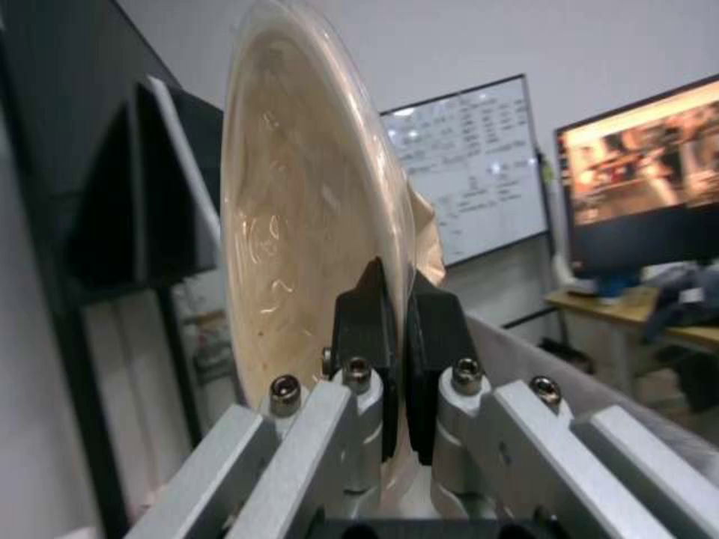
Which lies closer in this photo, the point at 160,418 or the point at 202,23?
the point at 160,418

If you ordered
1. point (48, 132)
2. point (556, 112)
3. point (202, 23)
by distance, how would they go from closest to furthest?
point (48, 132), point (202, 23), point (556, 112)

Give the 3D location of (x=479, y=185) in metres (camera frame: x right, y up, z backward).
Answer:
(0.821, 0.447, -2.537)

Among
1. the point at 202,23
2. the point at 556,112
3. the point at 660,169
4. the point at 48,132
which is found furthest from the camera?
the point at 556,112

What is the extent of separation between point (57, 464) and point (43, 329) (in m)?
0.207

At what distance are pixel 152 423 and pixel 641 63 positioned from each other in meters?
3.558

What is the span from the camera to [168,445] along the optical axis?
1100mm

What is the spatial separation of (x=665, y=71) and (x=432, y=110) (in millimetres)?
1904

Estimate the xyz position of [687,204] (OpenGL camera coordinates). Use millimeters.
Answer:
(908, 139, -1009)

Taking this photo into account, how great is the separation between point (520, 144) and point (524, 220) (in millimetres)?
403

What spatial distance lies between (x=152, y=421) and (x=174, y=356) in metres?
0.199

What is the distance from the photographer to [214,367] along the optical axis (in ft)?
5.455

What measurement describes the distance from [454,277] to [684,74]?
2.136 m

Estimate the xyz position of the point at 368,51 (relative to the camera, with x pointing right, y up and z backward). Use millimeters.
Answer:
(43, 1125, -2480)

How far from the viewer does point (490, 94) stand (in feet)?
8.295

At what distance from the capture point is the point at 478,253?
8.405ft

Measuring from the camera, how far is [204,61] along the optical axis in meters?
2.337

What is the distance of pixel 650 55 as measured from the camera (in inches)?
108.58

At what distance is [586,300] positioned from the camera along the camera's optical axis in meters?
1.339

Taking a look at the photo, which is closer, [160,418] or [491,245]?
[160,418]

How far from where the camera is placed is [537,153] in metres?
2.596

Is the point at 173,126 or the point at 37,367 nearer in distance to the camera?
the point at 37,367

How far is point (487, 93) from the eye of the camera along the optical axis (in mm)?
2524
